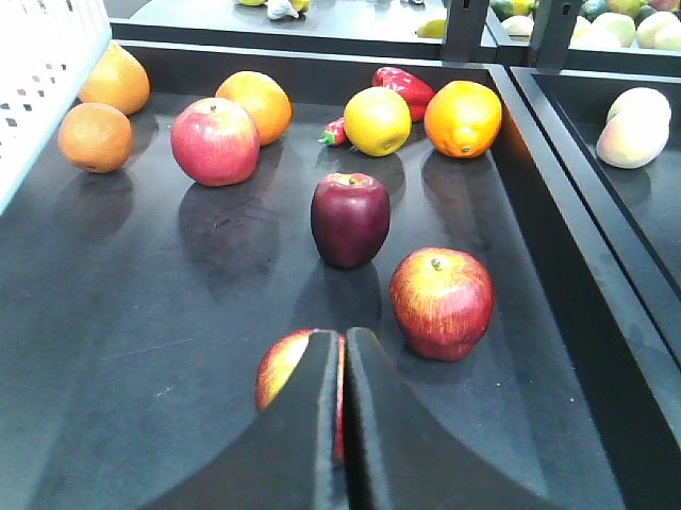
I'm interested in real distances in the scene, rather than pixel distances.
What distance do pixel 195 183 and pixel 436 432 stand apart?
571 millimetres

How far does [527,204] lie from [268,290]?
0.282 m

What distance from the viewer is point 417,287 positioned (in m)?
0.373

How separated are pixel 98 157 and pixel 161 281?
0.653 ft

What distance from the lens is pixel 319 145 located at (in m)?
0.705

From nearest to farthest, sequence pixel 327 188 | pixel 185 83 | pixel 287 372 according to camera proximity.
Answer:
1. pixel 287 372
2. pixel 327 188
3. pixel 185 83

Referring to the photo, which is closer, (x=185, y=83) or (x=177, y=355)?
(x=177, y=355)

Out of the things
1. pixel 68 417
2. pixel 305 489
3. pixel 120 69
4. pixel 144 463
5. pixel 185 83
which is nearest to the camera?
pixel 305 489

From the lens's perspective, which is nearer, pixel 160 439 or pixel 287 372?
pixel 287 372

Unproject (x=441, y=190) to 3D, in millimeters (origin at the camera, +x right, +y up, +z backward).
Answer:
(123, 56, -619)

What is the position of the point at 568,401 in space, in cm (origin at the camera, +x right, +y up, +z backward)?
(16.9, -11.9, -38.5)

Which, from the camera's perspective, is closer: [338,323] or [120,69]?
[338,323]

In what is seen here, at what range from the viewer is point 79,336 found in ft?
1.372

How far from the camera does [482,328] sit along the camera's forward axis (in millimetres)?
379

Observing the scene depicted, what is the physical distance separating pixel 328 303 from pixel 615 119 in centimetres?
45.1

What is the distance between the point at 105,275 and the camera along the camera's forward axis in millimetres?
477

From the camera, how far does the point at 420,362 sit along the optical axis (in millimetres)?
408

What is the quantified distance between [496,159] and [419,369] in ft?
1.193

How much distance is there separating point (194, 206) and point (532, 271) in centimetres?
35.5

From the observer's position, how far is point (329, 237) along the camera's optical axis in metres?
0.461

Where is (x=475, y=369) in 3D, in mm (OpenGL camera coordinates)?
(107, -101, -406)

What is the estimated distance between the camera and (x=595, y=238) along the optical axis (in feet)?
1.425

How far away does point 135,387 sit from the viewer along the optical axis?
38.2cm
